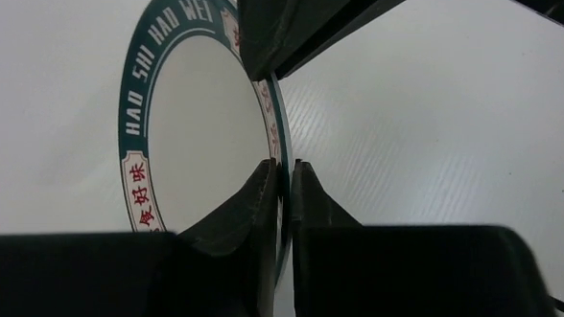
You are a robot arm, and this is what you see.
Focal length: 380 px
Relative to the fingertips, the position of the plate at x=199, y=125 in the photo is higher.
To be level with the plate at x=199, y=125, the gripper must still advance 4.9 cm.
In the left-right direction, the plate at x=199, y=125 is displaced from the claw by 5.0 cm to the left.
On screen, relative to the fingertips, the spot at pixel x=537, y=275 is lower.
